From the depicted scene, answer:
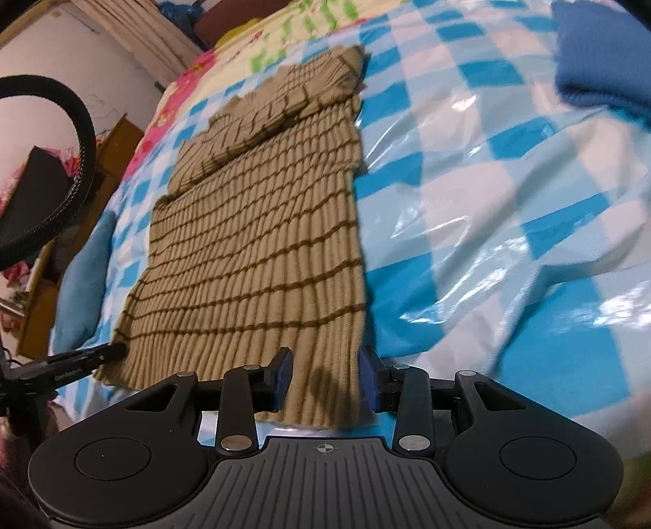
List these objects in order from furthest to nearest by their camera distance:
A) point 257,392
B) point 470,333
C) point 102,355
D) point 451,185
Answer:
1. point 102,355
2. point 451,185
3. point 470,333
4. point 257,392

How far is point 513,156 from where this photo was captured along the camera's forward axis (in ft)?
0.53

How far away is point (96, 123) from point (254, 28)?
1529 millimetres

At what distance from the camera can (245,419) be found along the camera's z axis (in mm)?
65

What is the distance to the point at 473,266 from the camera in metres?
0.15

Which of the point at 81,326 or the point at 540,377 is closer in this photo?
the point at 540,377

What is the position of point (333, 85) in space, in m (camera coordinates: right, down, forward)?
(0.008, -0.225, 0.303)

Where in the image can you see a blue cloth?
(602, 53)

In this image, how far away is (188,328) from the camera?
10.32 inches

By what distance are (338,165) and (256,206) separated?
3.73 inches

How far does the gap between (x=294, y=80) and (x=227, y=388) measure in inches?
18.12

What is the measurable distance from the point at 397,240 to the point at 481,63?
0.22m

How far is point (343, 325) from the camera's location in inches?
7.06

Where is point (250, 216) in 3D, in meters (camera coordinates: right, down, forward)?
(-0.076, -0.062, 0.293)

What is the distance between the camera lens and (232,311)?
0.776 feet

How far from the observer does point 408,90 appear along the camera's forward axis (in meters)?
0.24

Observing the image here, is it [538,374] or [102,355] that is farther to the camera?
[102,355]

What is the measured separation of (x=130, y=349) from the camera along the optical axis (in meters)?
0.30
